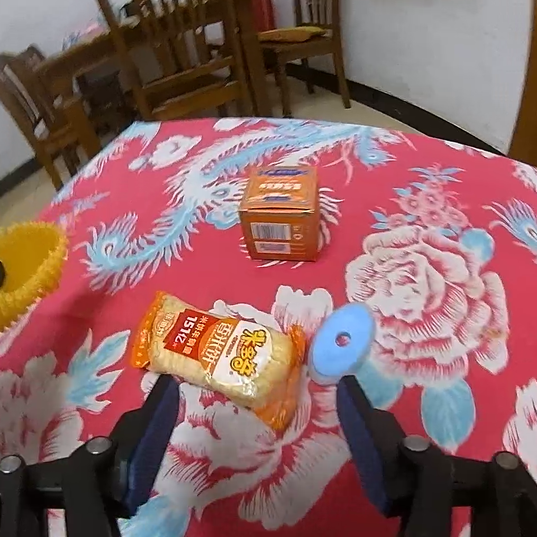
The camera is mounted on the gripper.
Of the orange box and the orange rice-cracker packet, which lies nearer to the camera?
The orange rice-cracker packet
Does the blue disc surpass 40 millimetres in width? True or false?
False
Before the grasp: does the orange box fit within a 61 millimetres grip aperture? True or false?
True
Compute the norm of the vector from the blue disc at (341,344) to the orange rice-cracker packet at (247,361).
53 millimetres
